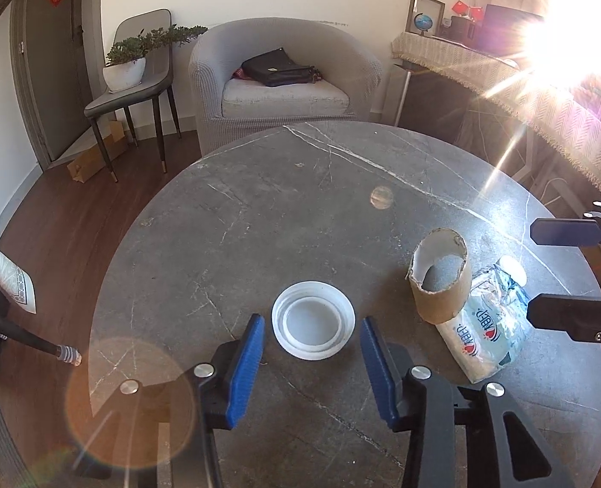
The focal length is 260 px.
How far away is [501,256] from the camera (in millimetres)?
171

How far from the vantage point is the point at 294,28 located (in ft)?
3.21

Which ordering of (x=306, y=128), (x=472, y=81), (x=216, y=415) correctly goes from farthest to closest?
(x=472, y=81) > (x=306, y=128) > (x=216, y=415)

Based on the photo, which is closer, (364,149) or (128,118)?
(364,149)

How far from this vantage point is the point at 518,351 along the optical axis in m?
0.10

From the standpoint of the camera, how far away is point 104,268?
2.422 feet

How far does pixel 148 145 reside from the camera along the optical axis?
1.30 meters

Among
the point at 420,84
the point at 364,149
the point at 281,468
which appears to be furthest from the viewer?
the point at 420,84

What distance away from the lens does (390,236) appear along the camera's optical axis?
17.6 centimetres

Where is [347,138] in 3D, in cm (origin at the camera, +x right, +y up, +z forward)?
(5.1, 11.8, 27.4)

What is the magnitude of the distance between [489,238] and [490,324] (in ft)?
0.35

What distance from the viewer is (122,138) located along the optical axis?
121.7 centimetres

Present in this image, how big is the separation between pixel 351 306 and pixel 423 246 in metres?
0.06

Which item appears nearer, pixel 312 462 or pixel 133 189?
pixel 312 462

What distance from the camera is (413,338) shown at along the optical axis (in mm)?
126

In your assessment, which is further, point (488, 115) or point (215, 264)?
point (488, 115)

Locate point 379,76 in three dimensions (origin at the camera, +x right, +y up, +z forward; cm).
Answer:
(28.2, 62.0, 79.2)

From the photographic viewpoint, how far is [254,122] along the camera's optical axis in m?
0.87

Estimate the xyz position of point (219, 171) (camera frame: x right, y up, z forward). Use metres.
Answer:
(-0.071, 0.063, 0.216)

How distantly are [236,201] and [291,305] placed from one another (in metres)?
0.10

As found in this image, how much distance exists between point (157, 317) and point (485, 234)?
251 mm

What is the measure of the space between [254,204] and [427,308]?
13.5 cm

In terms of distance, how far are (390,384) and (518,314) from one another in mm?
114
